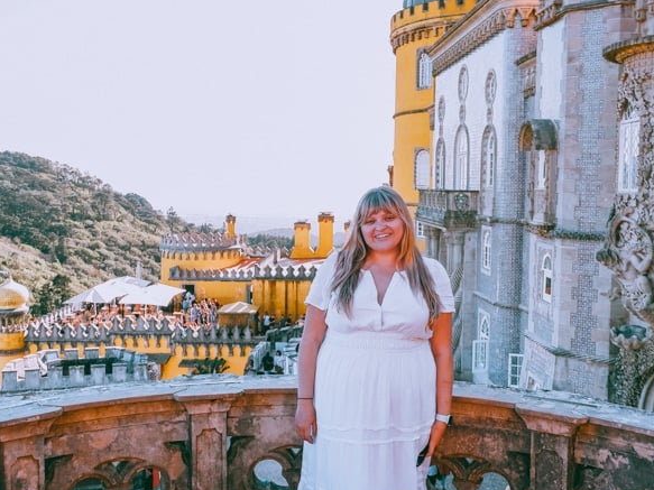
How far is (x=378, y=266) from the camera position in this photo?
299cm

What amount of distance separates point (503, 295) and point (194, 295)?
1946cm

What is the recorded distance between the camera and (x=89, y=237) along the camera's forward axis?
2825 inches

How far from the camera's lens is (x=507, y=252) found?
1695cm

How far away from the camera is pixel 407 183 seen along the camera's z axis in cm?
3001

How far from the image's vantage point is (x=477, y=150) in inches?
781

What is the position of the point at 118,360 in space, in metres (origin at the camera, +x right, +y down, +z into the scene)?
(-6.10, 3.38, 20.77)

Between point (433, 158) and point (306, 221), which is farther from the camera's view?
point (306, 221)

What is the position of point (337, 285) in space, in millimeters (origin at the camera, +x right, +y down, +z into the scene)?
(43, 167, 2918)

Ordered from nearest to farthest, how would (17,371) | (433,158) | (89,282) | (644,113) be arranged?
(644,113), (17,371), (433,158), (89,282)

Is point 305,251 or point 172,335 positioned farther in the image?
point 305,251

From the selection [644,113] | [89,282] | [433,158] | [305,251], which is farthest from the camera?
[89,282]

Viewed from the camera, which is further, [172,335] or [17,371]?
[172,335]

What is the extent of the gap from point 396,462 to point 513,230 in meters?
14.7

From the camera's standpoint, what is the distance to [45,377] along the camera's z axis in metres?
17.8

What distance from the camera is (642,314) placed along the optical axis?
32.8ft

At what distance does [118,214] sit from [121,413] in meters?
79.5

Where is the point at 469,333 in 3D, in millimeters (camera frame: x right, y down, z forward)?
(4177, 2590, 20481)

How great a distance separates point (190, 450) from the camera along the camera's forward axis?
333 centimetres

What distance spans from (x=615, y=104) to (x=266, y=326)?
65.9 feet

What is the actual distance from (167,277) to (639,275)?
2793 cm

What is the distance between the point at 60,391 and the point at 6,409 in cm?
39

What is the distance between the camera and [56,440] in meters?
3.12
